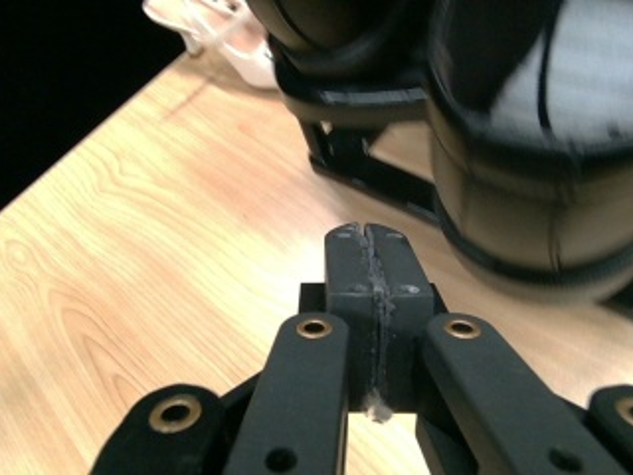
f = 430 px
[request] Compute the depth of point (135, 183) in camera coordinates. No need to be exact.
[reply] About 42 cm.
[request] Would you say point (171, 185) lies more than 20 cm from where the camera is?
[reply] Yes.
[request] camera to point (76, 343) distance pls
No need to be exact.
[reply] About 34 cm.
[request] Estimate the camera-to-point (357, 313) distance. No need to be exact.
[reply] About 8 cm.
